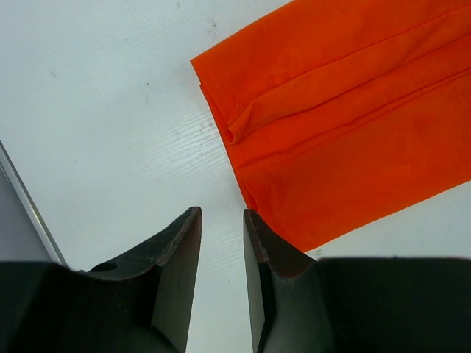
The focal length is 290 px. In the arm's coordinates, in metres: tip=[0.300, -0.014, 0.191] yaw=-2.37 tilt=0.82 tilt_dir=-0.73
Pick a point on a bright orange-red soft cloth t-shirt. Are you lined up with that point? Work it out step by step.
Bright orange-red soft cloth t-shirt: pixel (339, 98)
Going straight down, the gripper lands at: (239, 186)
Gap right in the image ≈ 0.101 m
Gap up in the image ≈ 0.091 m
Image right, in the arm's axes = (cos(yaw), sin(yaw)) = (cos(-2.37), sin(-2.37)) = (-0.717, -0.697)
Image up, in the arm's axes = (-sin(yaw), cos(yaw)) = (0.697, -0.717)
Move = gap right × image right + gap up × image up = 0.101 × (-0.717, -0.697) + 0.091 × (0.697, -0.717) = (-0.009, -0.136) m
Target = tip + move = (0.300, -0.014) + (-0.009, -0.136) = (0.291, -0.150) m
Distance to move = √((-0.009)² + (-0.136)²) = 0.136 m
Lined up (within 0.02 m)? 0.136 ≥ 0.02, so no
